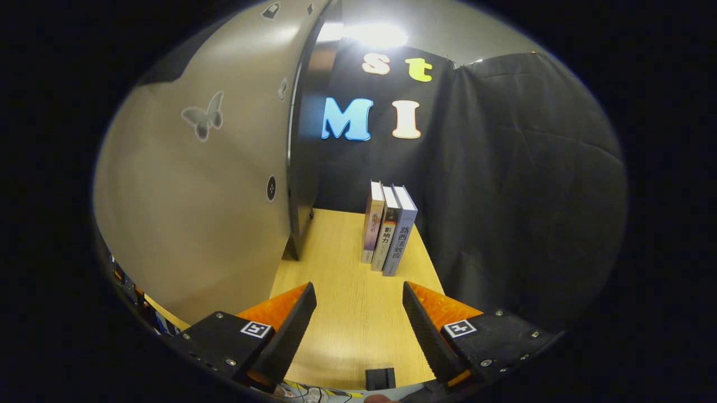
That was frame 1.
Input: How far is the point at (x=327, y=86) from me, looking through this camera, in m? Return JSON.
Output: {"value_m": 0.536}
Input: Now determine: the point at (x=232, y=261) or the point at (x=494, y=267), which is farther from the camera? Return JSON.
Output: {"value": "point at (x=494, y=267)"}
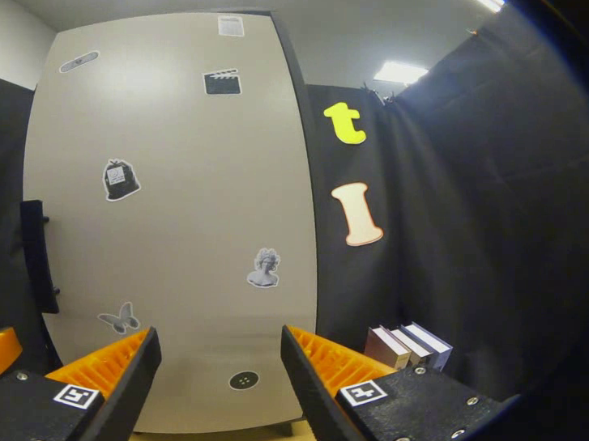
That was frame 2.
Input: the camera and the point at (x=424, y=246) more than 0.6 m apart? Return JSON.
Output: {"value": true}
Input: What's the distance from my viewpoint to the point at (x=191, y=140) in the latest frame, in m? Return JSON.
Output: {"value_m": 0.277}
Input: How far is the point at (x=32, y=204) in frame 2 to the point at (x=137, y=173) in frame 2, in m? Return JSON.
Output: {"value_m": 0.139}
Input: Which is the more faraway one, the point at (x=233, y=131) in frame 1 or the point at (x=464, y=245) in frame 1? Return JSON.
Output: {"value": "point at (x=464, y=245) in frame 1"}
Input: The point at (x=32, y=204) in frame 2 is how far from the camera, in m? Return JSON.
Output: {"value_m": 0.175}
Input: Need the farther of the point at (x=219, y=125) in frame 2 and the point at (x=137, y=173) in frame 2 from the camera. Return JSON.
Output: {"value": "point at (x=219, y=125) in frame 2"}
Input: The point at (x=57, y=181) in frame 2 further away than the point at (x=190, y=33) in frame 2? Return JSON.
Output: {"value": false}
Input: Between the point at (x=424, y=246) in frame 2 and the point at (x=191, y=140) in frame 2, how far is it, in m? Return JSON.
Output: {"value_m": 1.017}
